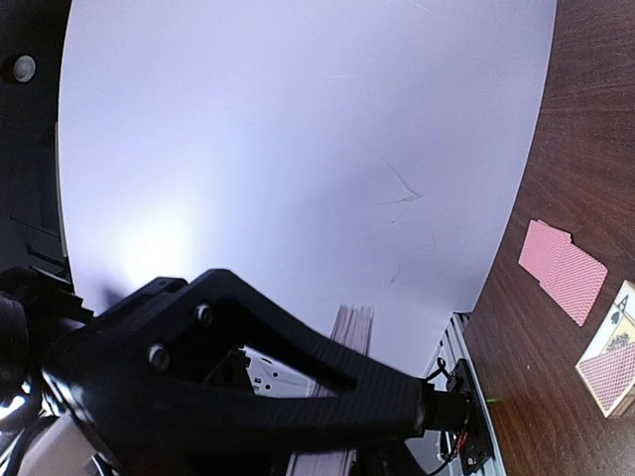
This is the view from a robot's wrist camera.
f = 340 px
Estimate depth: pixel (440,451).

~0.468 m

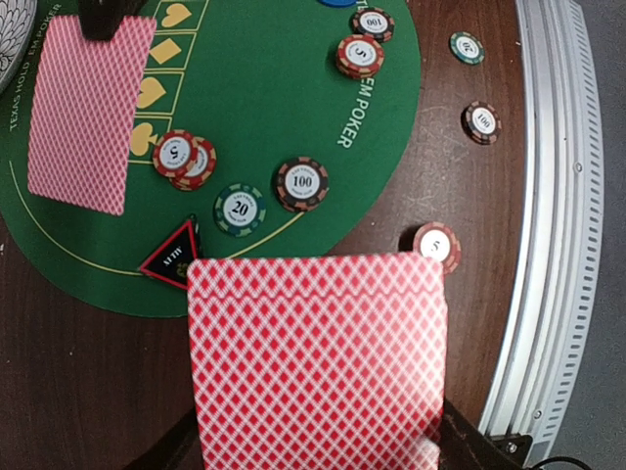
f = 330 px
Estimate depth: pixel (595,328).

~0.283 m

